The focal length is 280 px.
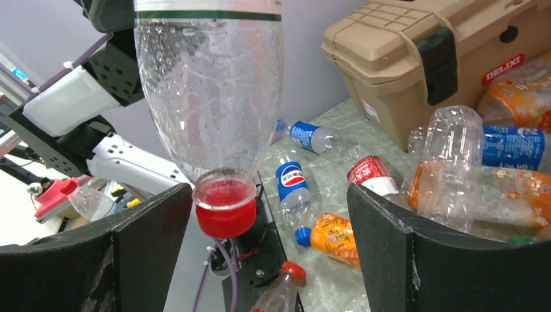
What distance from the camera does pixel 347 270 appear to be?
423 millimetres

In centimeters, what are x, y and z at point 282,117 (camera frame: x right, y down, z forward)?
(0.5, -10.0, 75.4)

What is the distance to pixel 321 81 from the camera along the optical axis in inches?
28.50

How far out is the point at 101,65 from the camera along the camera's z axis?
27.3cm

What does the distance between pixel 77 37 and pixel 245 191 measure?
2.119ft

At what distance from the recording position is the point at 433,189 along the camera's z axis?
1.338ft

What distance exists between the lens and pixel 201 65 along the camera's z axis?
0.101 metres

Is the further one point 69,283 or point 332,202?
point 332,202

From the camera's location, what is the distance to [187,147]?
0.118m

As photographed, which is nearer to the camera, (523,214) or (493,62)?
(523,214)

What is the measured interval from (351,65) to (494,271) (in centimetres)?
45.7

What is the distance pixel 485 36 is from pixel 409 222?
440mm

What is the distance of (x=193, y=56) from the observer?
9.9 centimetres

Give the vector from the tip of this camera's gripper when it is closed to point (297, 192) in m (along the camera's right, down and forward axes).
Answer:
(0.036, 0.051, 0.372)

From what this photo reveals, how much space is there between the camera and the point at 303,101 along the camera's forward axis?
0.742 m

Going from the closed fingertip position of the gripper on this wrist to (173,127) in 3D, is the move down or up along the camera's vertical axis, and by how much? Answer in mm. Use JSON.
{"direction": "up", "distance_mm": 30}

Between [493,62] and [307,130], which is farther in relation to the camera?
[307,130]

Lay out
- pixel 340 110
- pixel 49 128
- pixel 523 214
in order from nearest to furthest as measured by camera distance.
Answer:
pixel 523 214
pixel 49 128
pixel 340 110

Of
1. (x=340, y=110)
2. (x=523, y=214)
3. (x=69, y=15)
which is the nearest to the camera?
(x=523, y=214)

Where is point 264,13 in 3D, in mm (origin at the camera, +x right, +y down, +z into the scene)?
(-6, -51, 102)

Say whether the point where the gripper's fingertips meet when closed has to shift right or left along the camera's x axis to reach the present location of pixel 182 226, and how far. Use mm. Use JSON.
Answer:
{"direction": "left", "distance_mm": 42}

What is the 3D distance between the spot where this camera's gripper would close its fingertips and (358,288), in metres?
0.323

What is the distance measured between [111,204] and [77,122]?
14.16 inches

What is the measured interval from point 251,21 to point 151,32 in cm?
3.6

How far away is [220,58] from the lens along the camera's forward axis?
0.101m

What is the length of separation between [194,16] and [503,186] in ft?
1.363

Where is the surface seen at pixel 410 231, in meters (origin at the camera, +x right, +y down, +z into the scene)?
(0.038, 0.022, 0.082)
